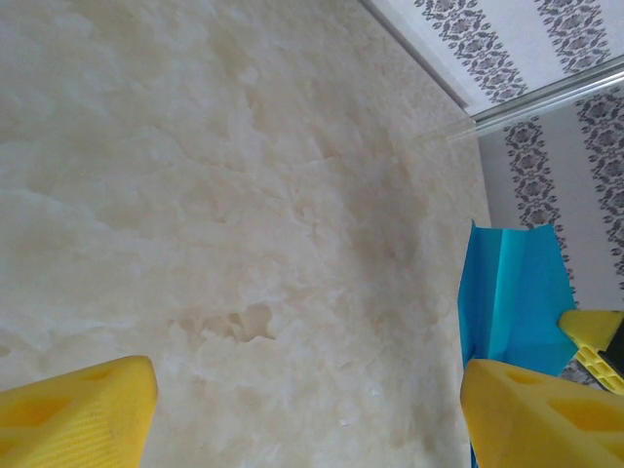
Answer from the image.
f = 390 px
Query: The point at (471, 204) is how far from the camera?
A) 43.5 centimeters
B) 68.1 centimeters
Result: B
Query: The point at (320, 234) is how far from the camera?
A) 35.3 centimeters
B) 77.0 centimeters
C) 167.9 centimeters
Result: A
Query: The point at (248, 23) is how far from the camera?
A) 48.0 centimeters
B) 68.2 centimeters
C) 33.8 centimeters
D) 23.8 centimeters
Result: C
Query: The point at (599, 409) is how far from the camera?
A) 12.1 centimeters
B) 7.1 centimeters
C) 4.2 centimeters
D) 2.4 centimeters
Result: B
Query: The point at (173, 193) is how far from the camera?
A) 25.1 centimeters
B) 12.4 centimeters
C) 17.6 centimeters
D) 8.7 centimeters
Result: A
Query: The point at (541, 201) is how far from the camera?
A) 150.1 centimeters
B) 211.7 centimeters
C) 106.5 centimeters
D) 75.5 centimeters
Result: D
